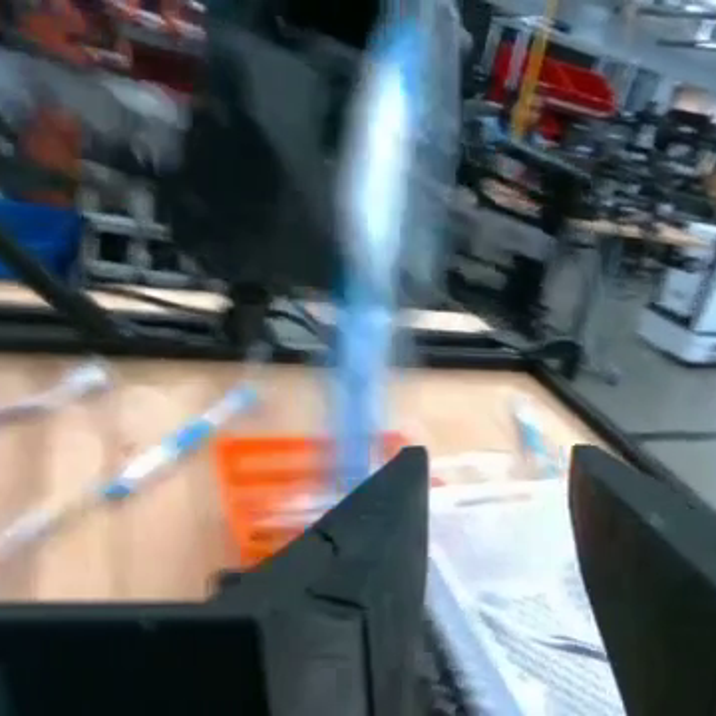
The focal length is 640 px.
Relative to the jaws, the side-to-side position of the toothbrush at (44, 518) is 0.264m left.
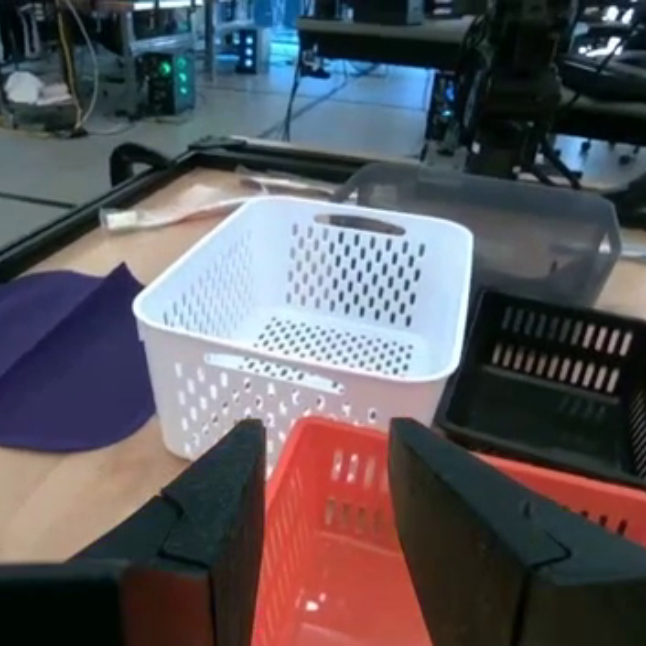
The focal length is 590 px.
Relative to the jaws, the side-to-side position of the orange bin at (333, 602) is 0.016m right.
